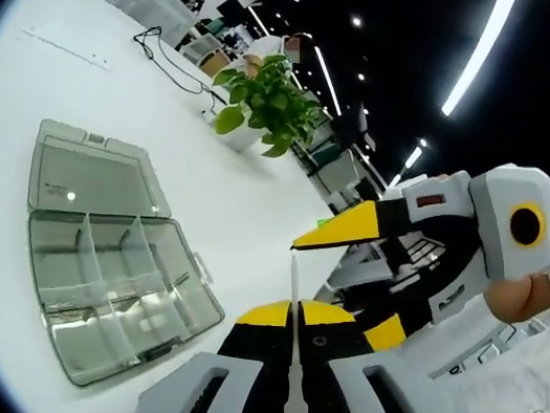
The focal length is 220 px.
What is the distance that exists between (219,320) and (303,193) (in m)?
1.05

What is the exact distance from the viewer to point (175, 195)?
31.2 cm

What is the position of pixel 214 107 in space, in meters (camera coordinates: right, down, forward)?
(-0.235, -0.371, 0.753)

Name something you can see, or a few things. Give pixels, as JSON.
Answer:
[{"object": "box", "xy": [111, 287]}, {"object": "thin clear divider", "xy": [293, 279]}]

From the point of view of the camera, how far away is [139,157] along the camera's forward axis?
0.24 m

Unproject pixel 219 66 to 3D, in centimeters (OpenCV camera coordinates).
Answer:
(-115.0, -272.7, 361.7)

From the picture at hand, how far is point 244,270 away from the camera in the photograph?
342 mm

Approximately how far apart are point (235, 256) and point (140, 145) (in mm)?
238

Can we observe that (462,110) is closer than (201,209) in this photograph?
No

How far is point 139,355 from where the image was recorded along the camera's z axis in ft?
0.32

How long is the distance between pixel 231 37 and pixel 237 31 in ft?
0.68

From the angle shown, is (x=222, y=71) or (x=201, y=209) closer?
(x=201, y=209)

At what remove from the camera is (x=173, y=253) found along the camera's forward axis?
0.691 ft

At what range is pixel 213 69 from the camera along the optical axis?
363.0 centimetres

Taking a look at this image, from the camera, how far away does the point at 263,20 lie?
4167mm

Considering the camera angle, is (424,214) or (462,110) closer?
(424,214)

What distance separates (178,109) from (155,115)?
0.13 metres

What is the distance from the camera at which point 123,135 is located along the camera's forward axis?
26.7 centimetres
